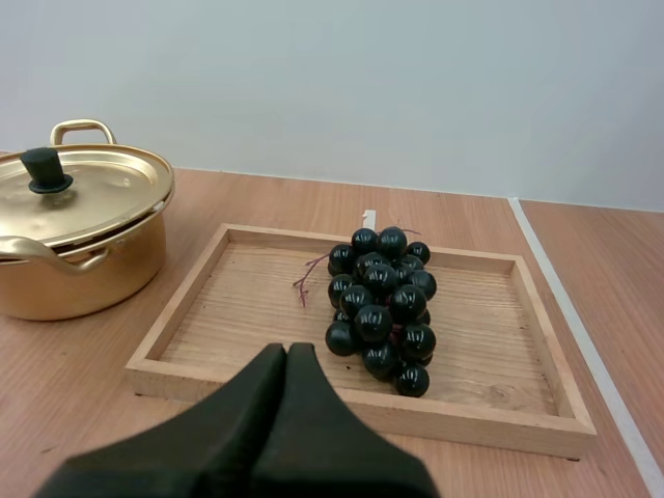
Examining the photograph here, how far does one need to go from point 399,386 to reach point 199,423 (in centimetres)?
17.6

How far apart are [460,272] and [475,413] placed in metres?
0.144

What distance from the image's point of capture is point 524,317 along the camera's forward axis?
299 millimetres

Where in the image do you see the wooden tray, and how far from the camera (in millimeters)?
(208, 311), 291 millimeters

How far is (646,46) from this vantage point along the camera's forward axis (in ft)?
1.203

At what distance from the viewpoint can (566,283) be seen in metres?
0.346

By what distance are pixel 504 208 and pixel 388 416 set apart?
312mm

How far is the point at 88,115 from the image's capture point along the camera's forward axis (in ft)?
1.553

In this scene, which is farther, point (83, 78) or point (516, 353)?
point (83, 78)

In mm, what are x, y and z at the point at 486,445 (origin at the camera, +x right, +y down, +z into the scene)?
(85, 109, 225)

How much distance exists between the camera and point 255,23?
1.289ft

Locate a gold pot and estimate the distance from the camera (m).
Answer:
[73, 233], 0.248 m

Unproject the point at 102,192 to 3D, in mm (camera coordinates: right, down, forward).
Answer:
(-172, -44, 296)

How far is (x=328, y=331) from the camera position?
23.0cm

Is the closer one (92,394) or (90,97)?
(92,394)

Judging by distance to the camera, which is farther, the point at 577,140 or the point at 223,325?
the point at 577,140

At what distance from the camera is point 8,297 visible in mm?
259

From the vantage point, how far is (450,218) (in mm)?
427

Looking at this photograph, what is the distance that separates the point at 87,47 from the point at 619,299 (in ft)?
1.874
